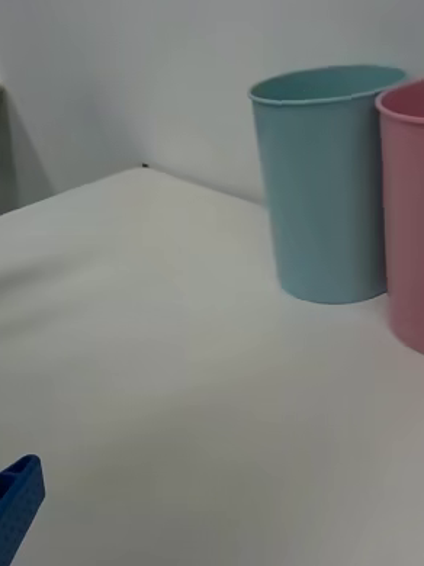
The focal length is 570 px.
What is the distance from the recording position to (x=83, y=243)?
886mm

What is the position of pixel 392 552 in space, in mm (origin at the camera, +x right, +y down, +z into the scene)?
(117, 176, 356)

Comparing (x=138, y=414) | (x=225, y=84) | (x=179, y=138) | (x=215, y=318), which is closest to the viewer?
(x=138, y=414)

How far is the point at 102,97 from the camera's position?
1212 millimetres

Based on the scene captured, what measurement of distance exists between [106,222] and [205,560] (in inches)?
25.73

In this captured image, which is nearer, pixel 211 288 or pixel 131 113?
pixel 211 288

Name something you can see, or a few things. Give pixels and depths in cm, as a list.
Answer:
- light blue bin [330,185]: 55.3 cm

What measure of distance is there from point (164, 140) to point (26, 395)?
635 mm

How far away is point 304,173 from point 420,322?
0.594ft

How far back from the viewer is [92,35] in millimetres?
1138

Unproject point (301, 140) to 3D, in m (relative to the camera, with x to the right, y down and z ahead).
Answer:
(0.084, -0.135, 0.539)

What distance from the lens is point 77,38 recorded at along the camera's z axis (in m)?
1.190

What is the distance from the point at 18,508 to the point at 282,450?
1.160 ft

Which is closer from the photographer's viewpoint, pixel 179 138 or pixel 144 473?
pixel 144 473

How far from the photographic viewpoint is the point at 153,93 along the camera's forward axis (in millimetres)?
1046

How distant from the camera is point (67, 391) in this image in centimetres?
57.1

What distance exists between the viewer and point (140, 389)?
553 millimetres

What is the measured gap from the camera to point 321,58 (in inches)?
27.50
